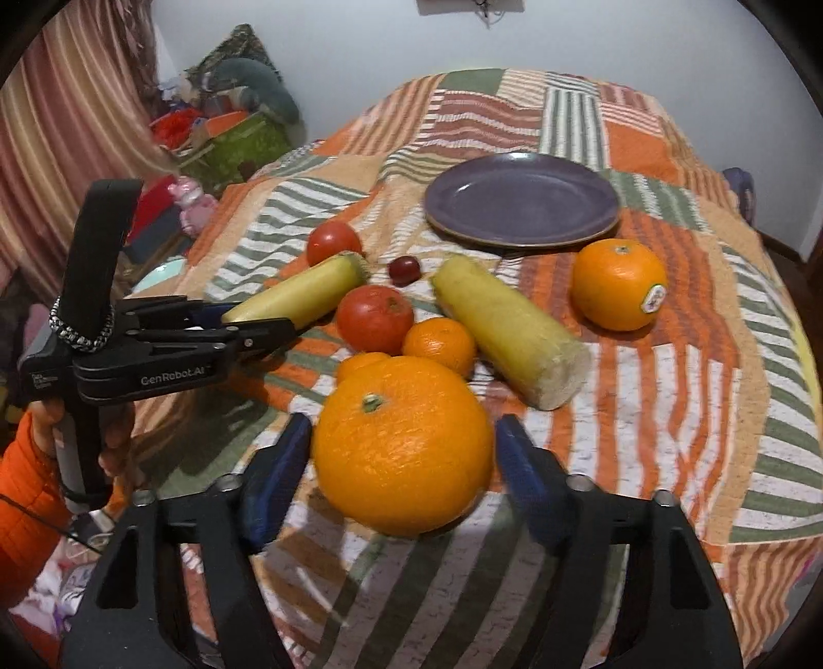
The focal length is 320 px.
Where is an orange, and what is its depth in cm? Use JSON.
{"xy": [404, 437], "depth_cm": 9.0}
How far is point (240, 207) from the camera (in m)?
0.357
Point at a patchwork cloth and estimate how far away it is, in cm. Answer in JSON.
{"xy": [658, 407], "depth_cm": 11.7}
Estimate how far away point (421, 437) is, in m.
0.090
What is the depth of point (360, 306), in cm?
17.3
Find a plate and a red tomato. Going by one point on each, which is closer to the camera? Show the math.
Plate: pixel (513, 200), depth ≈ 26.6 cm
Red tomato: pixel (375, 317), depth ≈ 16.8 cm
Depths: 16.8 < 26.6
Answer: red tomato
